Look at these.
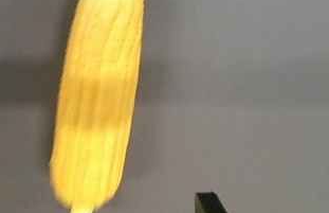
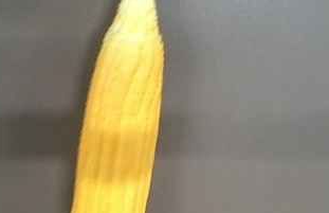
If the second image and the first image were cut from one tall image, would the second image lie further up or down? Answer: up
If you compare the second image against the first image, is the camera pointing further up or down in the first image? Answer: down
